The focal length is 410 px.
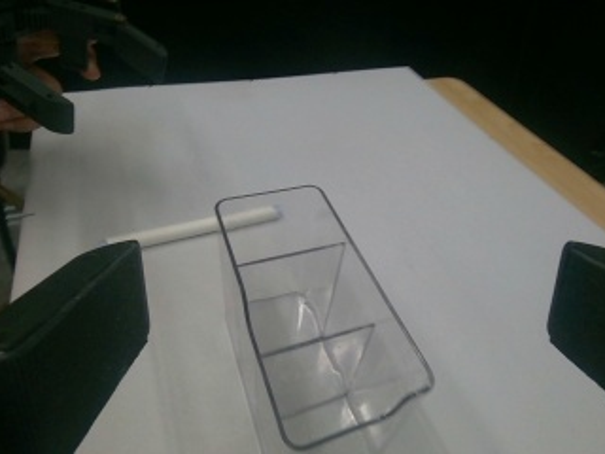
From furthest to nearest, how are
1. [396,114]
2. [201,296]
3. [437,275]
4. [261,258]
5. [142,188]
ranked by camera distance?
[396,114]
[142,188]
[437,275]
[201,296]
[261,258]

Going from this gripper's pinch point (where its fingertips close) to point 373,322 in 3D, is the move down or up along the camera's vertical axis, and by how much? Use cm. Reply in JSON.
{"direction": "down", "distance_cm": 4.0}

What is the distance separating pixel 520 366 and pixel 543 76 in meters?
1.45

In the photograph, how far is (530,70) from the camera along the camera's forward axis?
4.479ft

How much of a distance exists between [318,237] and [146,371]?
13.7 centimetres

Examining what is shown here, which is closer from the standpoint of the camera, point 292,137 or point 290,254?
point 290,254

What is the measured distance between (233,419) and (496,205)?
323 mm

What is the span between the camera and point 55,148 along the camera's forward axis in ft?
1.33

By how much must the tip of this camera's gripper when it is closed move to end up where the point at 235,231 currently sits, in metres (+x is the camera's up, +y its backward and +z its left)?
(0.004, -0.123, 0.047)

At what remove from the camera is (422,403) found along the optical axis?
0.26 meters

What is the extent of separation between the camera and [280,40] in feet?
2.06

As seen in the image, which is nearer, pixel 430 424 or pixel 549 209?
pixel 430 424

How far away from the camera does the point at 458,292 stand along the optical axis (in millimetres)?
329

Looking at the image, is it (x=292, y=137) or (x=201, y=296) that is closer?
(x=201, y=296)

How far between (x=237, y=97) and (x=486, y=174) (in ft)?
1.02

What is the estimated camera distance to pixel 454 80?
67.3cm

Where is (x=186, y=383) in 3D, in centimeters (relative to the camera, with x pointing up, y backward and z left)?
(-9.7, -25.3, 7.2)

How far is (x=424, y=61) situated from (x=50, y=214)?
0.75 metres

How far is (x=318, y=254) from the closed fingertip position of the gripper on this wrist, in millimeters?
111

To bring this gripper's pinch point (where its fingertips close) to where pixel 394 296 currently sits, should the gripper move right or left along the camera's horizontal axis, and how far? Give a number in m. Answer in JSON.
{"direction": "right", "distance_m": 0.062}

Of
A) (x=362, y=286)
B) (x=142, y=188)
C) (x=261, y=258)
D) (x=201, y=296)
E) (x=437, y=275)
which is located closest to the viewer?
(x=362, y=286)

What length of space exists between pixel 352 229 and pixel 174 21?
412 mm

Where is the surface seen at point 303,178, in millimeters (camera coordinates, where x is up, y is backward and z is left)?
(48, -412, -1)

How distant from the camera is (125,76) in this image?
0.55 meters

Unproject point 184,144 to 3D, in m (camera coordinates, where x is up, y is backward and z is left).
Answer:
(0.086, -0.431, 0.124)

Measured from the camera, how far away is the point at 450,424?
25.3cm

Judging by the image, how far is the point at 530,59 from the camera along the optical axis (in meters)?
1.33
